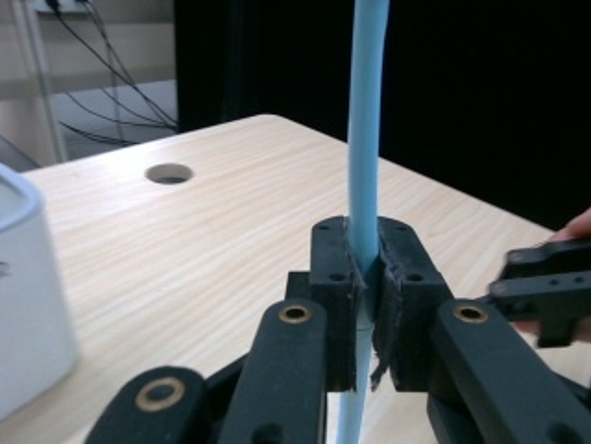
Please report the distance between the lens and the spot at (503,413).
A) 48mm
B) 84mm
A
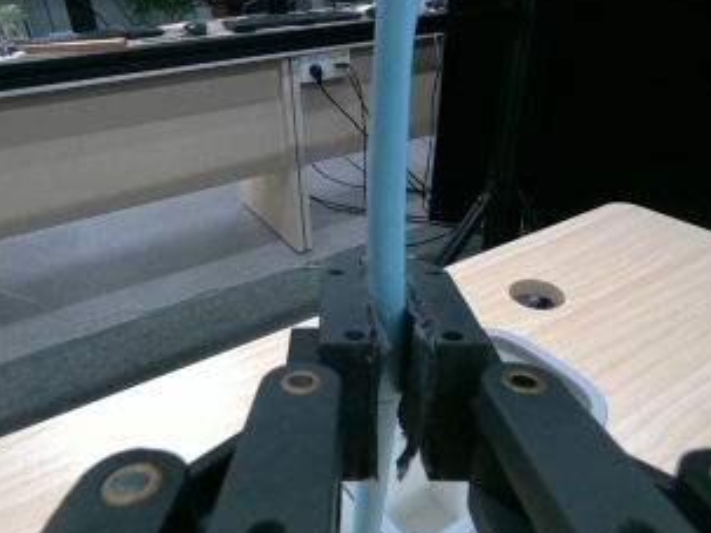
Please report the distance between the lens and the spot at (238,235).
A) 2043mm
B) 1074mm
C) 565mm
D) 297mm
A
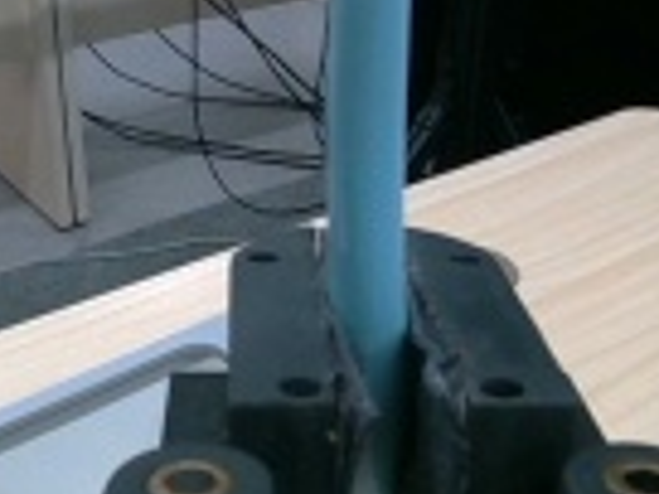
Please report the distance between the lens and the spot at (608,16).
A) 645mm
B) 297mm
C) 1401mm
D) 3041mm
C
